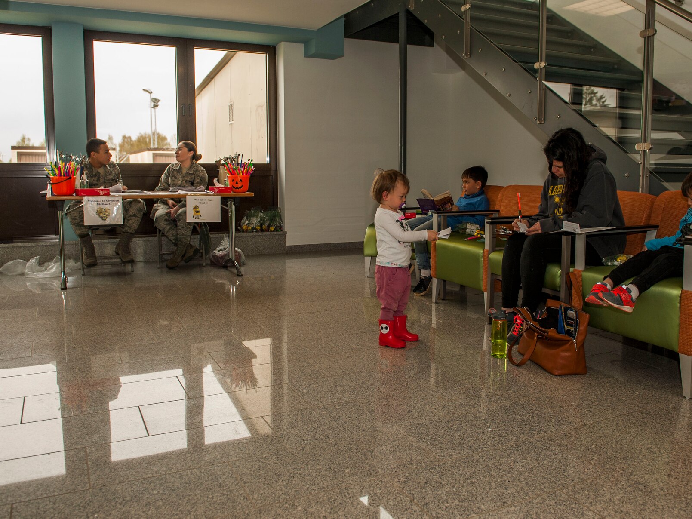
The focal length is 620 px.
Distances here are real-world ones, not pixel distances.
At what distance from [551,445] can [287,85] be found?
19.6 ft

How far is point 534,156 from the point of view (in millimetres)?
6888

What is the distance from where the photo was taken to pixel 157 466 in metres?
2.03

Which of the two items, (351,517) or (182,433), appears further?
(182,433)

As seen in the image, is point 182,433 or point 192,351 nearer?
point 182,433

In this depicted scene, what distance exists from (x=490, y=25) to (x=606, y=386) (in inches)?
130

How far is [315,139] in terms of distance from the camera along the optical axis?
297 inches

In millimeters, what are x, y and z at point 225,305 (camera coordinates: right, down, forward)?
(-872, 330, 4501)

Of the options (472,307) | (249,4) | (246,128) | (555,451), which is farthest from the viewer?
(246,128)

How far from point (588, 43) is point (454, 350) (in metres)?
2.46

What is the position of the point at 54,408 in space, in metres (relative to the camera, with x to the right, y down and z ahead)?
(-1.19, 0.61, 2.55)

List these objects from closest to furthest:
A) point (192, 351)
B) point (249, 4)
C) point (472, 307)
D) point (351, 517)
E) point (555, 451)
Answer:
point (351, 517)
point (555, 451)
point (192, 351)
point (472, 307)
point (249, 4)

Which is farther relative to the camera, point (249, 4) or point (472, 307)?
point (249, 4)

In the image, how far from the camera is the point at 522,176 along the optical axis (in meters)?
7.10

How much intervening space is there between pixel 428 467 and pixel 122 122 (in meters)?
6.10

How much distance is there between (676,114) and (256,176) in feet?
16.4

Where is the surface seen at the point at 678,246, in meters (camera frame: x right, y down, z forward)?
(1.60, -0.06, 2.94)

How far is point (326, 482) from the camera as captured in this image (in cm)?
191

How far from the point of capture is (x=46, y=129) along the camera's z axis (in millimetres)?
6691

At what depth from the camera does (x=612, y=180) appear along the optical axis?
11.2ft

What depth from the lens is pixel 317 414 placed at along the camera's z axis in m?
2.46

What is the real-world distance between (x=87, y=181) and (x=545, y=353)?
449 cm

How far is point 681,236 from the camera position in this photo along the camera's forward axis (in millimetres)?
2994
